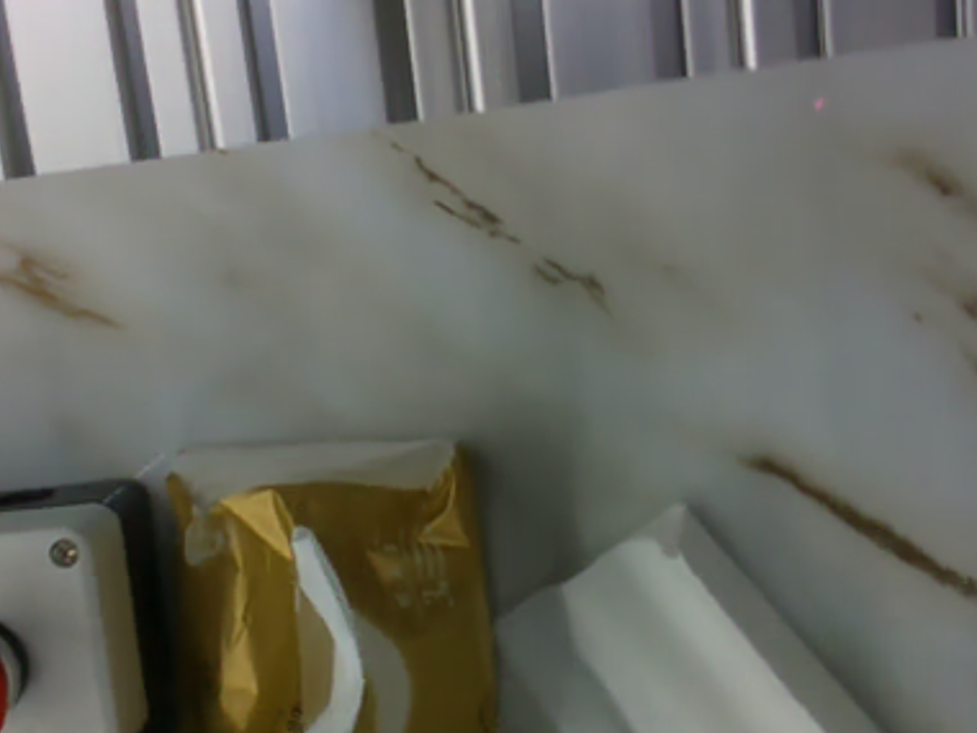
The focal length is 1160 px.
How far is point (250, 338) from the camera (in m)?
0.342
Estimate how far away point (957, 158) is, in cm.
31.5
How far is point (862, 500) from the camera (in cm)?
33.1
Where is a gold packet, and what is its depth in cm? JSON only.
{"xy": [376, 497], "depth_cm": 29.5}
